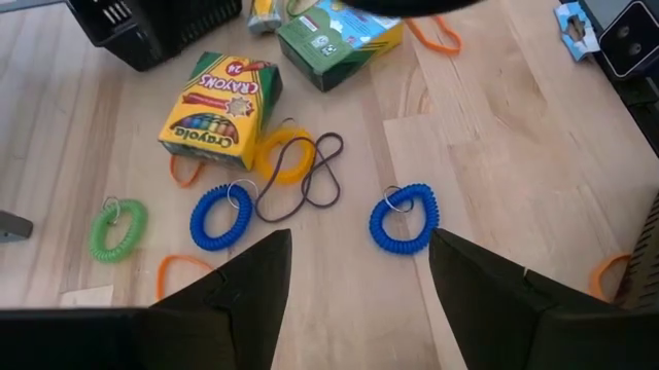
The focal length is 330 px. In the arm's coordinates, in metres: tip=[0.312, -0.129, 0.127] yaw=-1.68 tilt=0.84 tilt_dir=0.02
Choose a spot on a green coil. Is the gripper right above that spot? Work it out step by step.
Green coil: at (108, 256)
Where the gripper would land: (376, 305)
Gap right in the image ~ -0.209 m
Gap up in the image ~ 0.040 m
Image right, in the arm's axes = (cos(yaw), sin(yaw)) = (cos(-1.68), sin(-1.68)) = (-0.109, -0.994)
Image up, in the arm's axes = (-sin(yaw), cos(yaw)) = (0.994, -0.109)
Move = gap right * image right + gap up * image up = -0.209 * (-0.109, -0.994) + 0.040 * (0.994, -0.109) = (0.063, 0.203) m
Goal = tip + move = (0.312, -0.129) + (0.063, 0.203) = (0.375, 0.074) m
Distance to move = sqrt(0.063**2 + 0.203**2) = 0.213 m
Lined up (within 0.02 m)? 0.213 >= 0.02, so no
